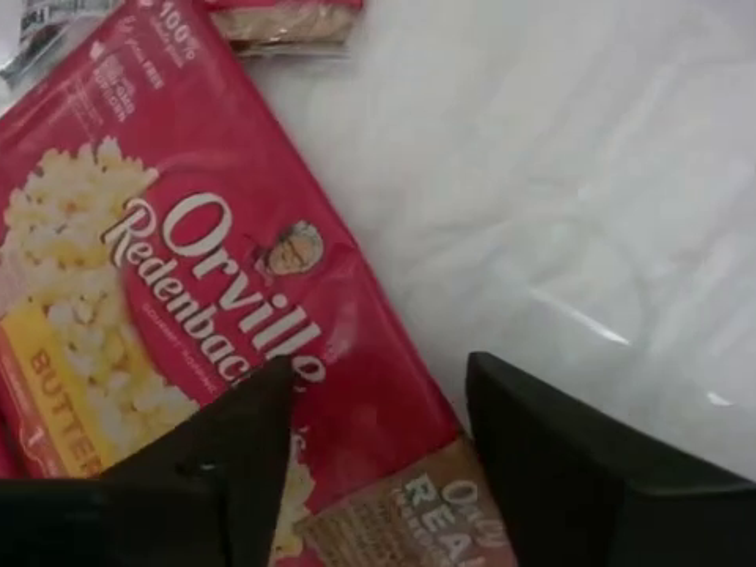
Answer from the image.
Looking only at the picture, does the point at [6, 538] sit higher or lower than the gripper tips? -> Lower.
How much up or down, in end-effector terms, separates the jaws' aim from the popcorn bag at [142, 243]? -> Up by 2.4 centimetres.
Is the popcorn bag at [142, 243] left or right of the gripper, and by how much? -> Left by 5.3 centimetres.
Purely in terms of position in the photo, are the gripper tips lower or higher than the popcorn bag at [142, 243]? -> Lower.
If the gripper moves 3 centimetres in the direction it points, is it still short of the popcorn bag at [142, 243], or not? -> No.
